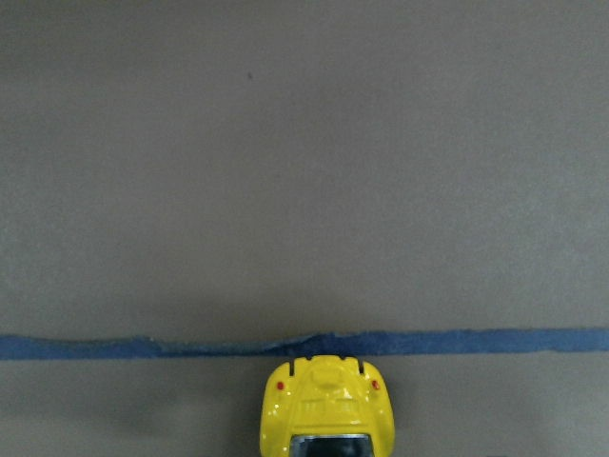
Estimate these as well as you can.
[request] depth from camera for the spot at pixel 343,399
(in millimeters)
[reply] 145
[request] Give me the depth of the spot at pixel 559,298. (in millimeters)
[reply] 168
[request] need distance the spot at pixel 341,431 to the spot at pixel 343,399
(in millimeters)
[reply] 10
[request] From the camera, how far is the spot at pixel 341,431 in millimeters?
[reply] 140
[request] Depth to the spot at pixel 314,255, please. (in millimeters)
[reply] 161
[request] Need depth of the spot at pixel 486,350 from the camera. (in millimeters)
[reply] 170
